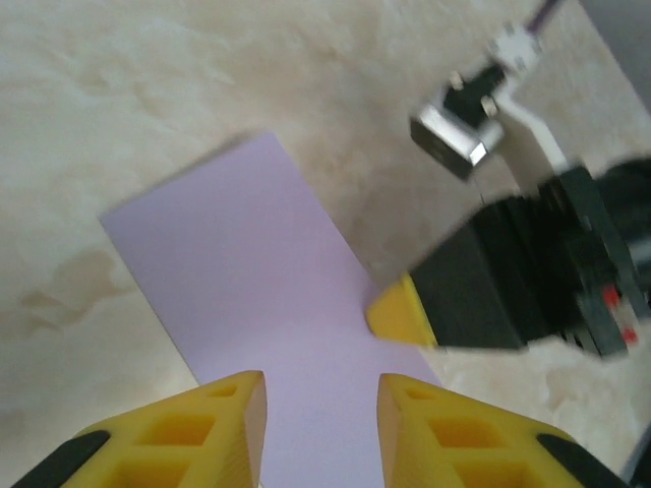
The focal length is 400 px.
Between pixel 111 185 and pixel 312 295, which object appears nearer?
pixel 111 185

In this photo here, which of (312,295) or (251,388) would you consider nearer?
(251,388)

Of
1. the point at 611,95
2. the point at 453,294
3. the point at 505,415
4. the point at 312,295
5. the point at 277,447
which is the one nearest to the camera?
the point at 505,415

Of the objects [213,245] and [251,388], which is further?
[213,245]

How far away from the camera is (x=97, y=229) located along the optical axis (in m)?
0.19

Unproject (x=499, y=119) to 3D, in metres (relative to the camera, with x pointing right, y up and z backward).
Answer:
(0.081, 0.057, -0.178)

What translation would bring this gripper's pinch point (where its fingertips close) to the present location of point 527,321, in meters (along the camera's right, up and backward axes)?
(0.085, 0.004, -0.070)

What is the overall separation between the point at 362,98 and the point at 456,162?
112 mm

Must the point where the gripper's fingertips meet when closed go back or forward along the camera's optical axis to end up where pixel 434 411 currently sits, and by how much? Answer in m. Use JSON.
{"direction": "back", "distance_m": 0.022}

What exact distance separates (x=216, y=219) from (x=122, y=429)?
15.7cm

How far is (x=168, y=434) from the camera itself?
7.2cm

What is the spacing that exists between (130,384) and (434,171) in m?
0.23

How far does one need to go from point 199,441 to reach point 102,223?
151 millimetres

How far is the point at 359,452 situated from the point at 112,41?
0.854ft

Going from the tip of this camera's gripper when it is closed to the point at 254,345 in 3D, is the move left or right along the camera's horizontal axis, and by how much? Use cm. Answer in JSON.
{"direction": "left", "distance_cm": 3.3}

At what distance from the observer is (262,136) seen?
0.24 metres

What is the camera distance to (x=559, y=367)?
288 millimetres

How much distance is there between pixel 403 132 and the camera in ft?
0.95

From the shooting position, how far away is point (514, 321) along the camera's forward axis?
0.533 ft

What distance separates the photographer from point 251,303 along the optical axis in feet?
0.69

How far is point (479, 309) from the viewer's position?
16.5 centimetres

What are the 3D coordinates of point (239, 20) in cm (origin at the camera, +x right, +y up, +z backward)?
(-5.1, 14.7, -25.7)

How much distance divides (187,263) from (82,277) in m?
0.05

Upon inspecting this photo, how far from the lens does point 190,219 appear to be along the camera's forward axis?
8.22 inches

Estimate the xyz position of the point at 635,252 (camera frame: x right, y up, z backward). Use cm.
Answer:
(12.0, -0.2, -15.0)

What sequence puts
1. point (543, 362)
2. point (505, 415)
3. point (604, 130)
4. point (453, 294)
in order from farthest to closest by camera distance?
1. point (604, 130)
2. point (543, 362)
3. point (453, 294)
4. point (505, 415)

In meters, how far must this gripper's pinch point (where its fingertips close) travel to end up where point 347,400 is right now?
0.13
